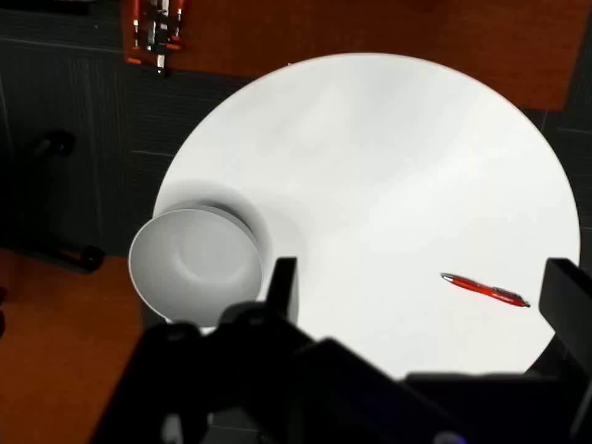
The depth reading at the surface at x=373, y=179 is 0.592 m.
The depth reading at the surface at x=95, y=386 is 1.707 m.
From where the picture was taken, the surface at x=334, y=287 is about 0.661 m away.
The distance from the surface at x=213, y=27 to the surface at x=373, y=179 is 0.829 m.
